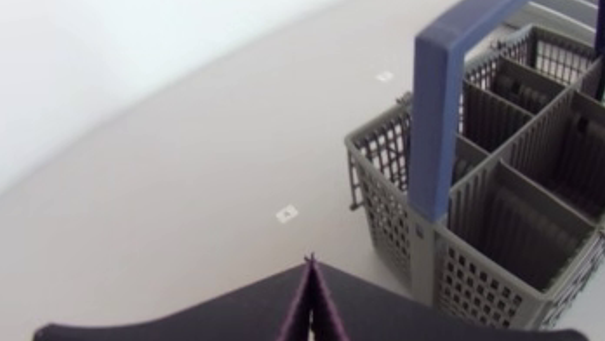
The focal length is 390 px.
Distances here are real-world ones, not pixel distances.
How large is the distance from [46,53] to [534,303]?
649 millimetres

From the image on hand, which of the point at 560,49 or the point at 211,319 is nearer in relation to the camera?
the point at 211,319

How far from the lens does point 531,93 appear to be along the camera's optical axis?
0.269 meters

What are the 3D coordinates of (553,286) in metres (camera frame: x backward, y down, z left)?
(-0.144, 0.052, -0.111)

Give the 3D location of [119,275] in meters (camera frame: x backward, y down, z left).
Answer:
(-0.359, 0.106, 0.186)

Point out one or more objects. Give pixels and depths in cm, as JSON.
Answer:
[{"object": "basket", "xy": [501, 275], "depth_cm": 15.5}]

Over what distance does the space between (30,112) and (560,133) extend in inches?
27.24

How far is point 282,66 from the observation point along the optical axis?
1.878ft

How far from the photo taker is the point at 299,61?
1.870 feet

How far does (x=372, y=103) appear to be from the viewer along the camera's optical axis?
0.454 metres

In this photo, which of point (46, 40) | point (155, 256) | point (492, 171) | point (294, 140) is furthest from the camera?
point (46, 40)

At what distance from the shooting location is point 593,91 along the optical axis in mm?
253

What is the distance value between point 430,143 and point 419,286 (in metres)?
0.107

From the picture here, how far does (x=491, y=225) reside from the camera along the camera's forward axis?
23.4 centimetres

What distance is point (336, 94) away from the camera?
0.484 metres

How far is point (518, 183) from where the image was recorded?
0.205 m

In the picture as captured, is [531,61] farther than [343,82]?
No

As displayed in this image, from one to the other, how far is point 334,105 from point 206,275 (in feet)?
0.826
